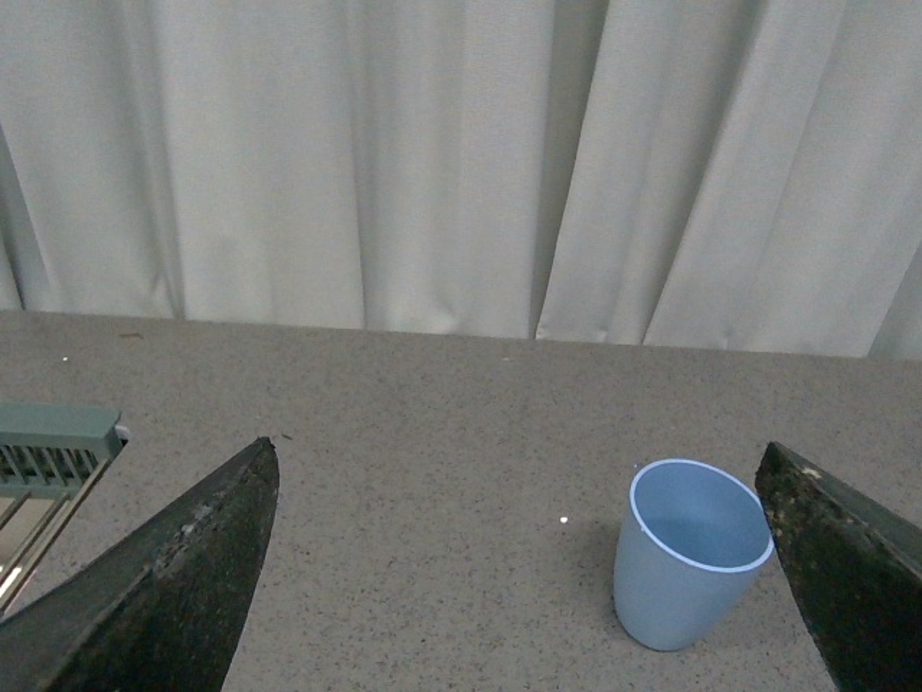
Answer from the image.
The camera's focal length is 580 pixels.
To grab the blue cup, do I steer left or right? Tell me briefly. Right, that's it.
Identify whether the end effector should move up or down in the wrist image to point at the blue cup. Tell me briefly. Down, toward the blue cup.
Project the fingertip-to-blue cup vector onto the approach axis: how long is it (cm)? A rough figure will do. Tell me briefly. 18 cm or so.
